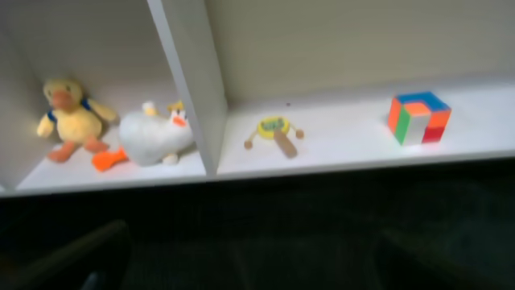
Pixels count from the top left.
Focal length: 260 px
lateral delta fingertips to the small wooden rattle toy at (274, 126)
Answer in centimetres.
right 2.3 centimetres
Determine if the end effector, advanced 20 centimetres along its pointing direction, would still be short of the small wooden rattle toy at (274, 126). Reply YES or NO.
YES
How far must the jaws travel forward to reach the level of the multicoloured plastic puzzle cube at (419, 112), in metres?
0.241 metres
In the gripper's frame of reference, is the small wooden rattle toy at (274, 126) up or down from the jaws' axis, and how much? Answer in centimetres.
down 9.3 centimetres
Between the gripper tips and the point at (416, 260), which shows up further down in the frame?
the point at (416, 260)
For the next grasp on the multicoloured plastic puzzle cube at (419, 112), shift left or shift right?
right
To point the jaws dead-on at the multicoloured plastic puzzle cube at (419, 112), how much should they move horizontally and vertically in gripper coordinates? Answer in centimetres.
right 20.0 centimetres, then down 4.3 centimetres
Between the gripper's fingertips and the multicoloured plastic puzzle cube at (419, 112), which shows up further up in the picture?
the multicoloured plastic puzzle cube at (419, 112)
